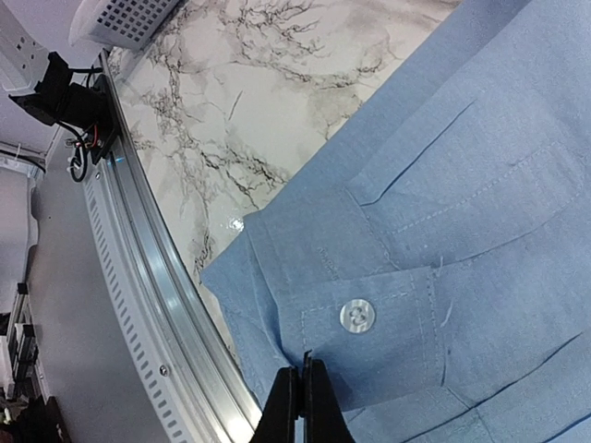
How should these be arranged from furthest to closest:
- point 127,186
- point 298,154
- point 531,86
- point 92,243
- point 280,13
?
point 92,243
point 127,186
point 280,13
point 298,154
point 531,86

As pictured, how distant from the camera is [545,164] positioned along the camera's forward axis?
118mm

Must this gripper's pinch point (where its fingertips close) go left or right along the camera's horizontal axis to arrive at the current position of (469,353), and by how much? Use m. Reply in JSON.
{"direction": "right", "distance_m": 0.089}

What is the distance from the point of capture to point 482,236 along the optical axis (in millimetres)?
133

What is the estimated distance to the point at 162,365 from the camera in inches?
10.01

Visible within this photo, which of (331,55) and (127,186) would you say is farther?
(127,186)

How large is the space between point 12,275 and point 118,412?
1.592 feet

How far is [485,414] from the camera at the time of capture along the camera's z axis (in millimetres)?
121

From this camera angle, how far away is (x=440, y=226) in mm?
143

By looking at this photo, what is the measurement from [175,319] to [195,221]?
0.087m

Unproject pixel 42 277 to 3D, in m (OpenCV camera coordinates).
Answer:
(-0.470, 0.112, 0.478)

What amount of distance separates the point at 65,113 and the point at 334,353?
0.463 meters

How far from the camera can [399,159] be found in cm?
16.1

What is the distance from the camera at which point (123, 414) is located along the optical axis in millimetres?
281

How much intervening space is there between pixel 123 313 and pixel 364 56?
0.329m

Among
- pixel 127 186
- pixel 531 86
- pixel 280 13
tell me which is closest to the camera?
pixel 531 86

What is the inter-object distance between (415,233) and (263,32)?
227 mm

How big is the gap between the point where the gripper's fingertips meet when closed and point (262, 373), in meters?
0.100

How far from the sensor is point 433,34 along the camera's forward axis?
6.77 inches

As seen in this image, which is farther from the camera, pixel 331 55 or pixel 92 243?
pixel 92 243

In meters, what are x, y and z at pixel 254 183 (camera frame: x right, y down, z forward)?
(-0.024, -0.026, 0.230)

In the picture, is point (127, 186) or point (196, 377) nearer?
point (196, 377)

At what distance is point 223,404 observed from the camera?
213 mm

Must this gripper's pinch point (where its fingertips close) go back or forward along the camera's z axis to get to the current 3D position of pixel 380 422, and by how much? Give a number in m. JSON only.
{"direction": "forward", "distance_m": 0.054}

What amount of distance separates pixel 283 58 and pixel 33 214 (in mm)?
689

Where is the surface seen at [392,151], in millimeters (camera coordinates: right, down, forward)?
(57, -36, 164)

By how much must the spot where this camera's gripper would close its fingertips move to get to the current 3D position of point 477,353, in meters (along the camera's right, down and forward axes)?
(0.093, 0.015, 0.036)
